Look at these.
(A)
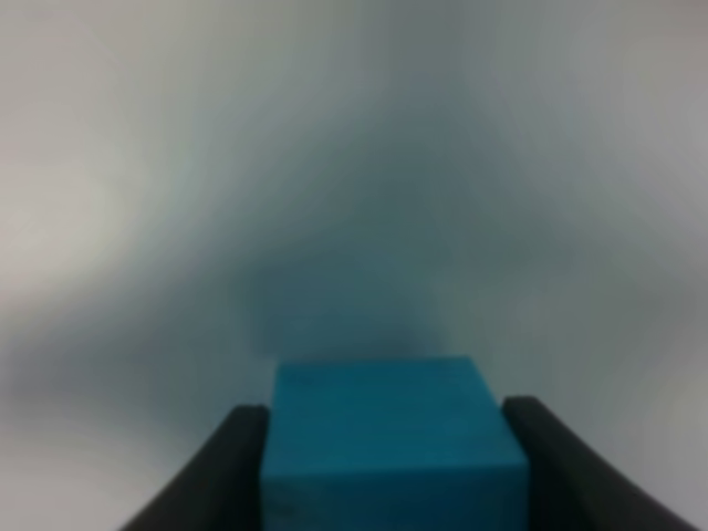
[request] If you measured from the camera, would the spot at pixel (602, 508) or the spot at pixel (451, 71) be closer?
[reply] I'd say the spot at pixel (602, 508).
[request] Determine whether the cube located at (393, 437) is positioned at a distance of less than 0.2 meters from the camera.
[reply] Yes
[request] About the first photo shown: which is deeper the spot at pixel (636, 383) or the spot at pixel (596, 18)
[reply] That would be the spot at pixel (636, 383).
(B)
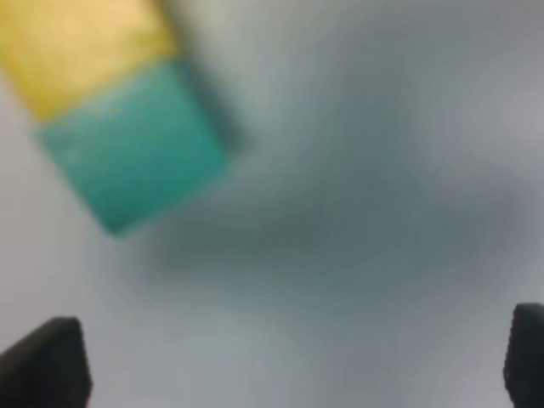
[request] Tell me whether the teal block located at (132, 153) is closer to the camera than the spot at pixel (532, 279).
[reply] Yes
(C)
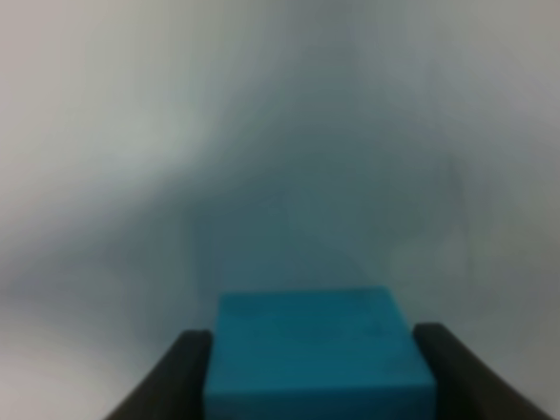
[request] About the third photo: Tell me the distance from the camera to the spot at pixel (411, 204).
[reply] 0.135 meters from the camera.
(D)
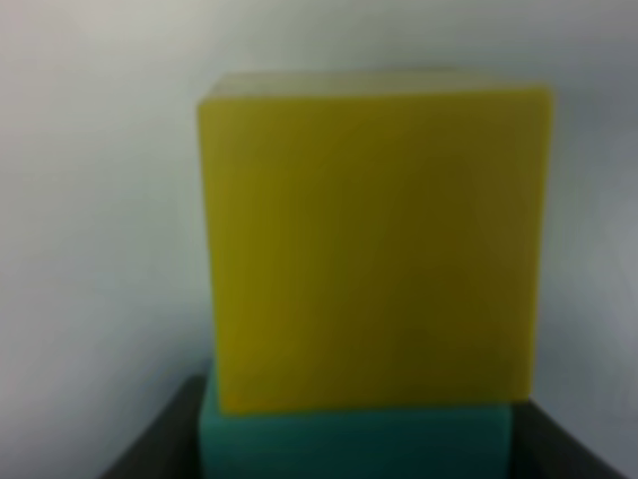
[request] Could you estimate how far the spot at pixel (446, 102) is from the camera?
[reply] About 0.088 meters from the camera.
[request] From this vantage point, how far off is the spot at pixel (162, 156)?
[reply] Looks like 0.120 meters.
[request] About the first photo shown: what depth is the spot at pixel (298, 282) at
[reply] The camera is 0.131 meters from the spot at pixel (298, 282).
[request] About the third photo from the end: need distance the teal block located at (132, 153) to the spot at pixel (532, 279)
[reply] The distance is about 0.161 meters.
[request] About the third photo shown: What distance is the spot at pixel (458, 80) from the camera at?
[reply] 0.128 meters, roughly.
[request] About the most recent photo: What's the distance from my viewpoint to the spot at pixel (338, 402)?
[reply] Close to 0.103 meters.
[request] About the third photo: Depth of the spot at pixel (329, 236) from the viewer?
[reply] It's roughly 0.136 meters from the lens.
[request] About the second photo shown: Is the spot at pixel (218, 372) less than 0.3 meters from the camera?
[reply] Yes
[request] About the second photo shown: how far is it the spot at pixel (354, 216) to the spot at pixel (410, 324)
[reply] 0.054 meters
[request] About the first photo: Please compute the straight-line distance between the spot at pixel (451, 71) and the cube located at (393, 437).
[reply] About 0.066 meters.
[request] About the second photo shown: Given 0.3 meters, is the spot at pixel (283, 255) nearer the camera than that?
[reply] Yes
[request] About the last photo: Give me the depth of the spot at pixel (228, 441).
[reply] It's roughly 0.104 meters from the lens.
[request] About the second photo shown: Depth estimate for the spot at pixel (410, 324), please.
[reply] I'd say 0.207 meters.
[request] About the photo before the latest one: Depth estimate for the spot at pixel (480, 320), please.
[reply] Close to 0.142 meters.
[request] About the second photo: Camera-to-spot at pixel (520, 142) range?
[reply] It's roughly 0.187 meters from the lens.
